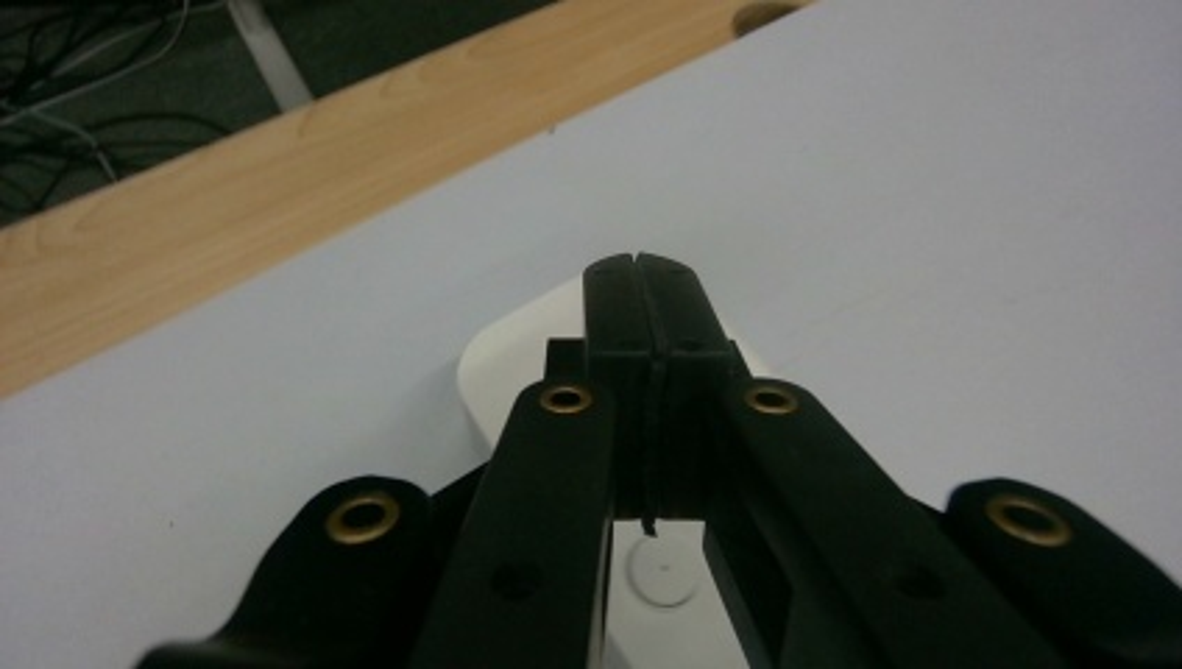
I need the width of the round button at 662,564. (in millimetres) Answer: Looks like 15 millimetres.
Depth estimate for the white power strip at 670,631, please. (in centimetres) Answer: The white power strip at 670,631 sits about 12.1 centimetres away.
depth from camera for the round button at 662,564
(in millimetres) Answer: Roughly 128 millimetres from the viewpoint.
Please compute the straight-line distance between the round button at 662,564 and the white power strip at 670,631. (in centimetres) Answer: My estimate is 1.3 centimetres.
